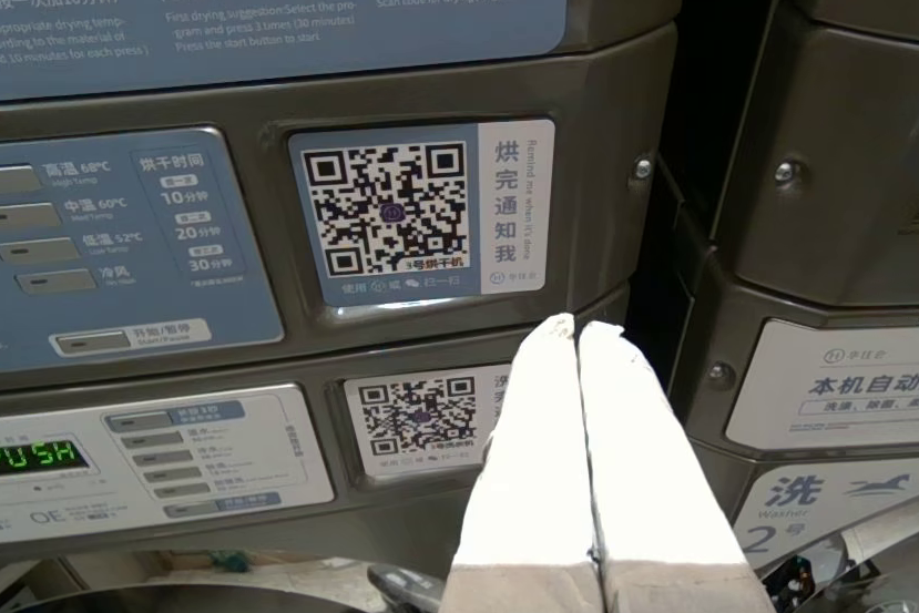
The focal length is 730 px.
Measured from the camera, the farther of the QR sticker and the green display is the green display.
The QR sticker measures 3.9 in across.
